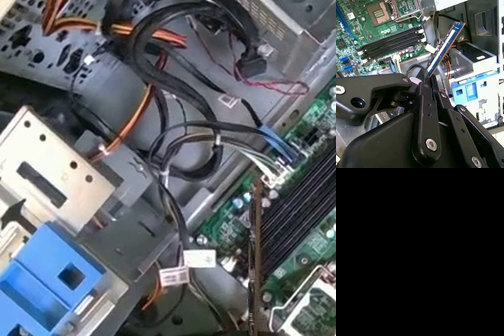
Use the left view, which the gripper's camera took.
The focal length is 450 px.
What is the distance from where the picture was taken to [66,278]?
0.741ft

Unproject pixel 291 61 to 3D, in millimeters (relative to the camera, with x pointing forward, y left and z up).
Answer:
(293, -80, 69)

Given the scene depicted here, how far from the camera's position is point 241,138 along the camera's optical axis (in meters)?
0.356

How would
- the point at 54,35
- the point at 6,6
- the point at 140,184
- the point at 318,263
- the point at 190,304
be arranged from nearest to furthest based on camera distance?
the point at 6,6 → the point at 54,35 → the point at 140,184 → the point at 318,263 → the point at 190,304

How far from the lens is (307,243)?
35.0 cm

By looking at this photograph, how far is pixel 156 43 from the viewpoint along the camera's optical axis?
35.4cm

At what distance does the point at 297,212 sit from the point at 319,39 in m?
0.162

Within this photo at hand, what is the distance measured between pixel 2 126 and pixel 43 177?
0.222ft

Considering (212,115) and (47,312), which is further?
(212,115)

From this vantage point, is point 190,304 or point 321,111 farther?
point 190,304

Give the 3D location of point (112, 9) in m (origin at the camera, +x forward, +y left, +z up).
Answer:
(0.249, 0.028, 0.082)

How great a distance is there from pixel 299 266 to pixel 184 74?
0.590 ft

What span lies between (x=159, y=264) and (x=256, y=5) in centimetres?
20.1

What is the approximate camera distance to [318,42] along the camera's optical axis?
21.8 cm

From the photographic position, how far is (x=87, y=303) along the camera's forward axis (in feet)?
0.751

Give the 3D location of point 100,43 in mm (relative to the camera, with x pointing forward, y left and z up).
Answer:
(351, 49, 91)

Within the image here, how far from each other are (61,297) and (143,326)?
18.3 centimetres

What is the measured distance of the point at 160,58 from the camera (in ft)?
1.172

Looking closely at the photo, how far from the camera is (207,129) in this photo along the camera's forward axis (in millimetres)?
374

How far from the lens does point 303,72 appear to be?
30.9 centimetres

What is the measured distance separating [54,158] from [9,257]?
58 mm

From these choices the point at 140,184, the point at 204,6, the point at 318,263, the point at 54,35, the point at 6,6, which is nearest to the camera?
the point at 6,6
